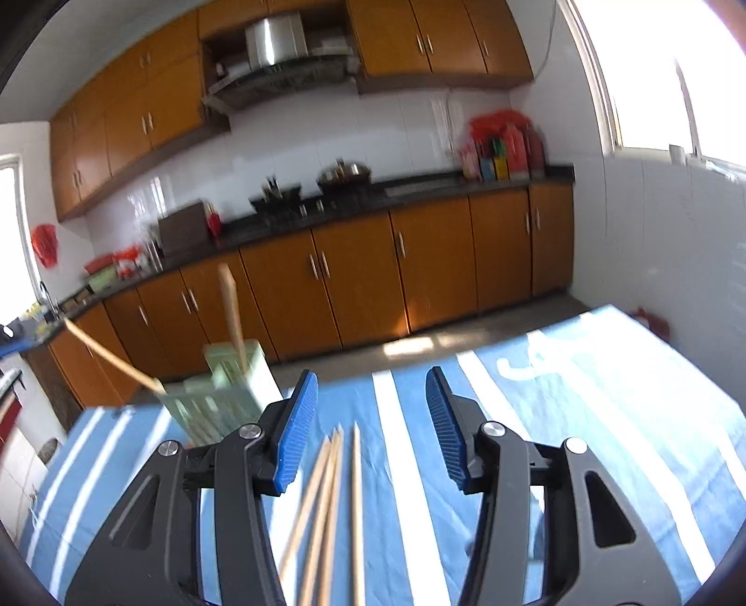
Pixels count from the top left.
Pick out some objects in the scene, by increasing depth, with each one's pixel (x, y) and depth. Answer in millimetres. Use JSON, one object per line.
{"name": "wooden stick", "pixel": [308, 500], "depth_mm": 248}
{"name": "brown wooden cabinet", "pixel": [125, 311], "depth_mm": 1318}
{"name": "brown wooden cabinet", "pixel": [201, 279], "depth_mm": 1321}
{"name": "brown wooden cabinet", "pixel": [551, 204], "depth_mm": 1365}
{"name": "brown wooden cabinet", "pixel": [501, 221], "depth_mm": 1388}
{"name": "brown wooden cabinet", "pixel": [174, 320], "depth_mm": 1389}
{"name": "brown wooden cabinet", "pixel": [286, 279], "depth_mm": 1389}
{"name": "brown wooden cabinet", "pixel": [435, 240], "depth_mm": 1398}
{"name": "brown wooden cabinet", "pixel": [359, 268], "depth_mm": 1416}

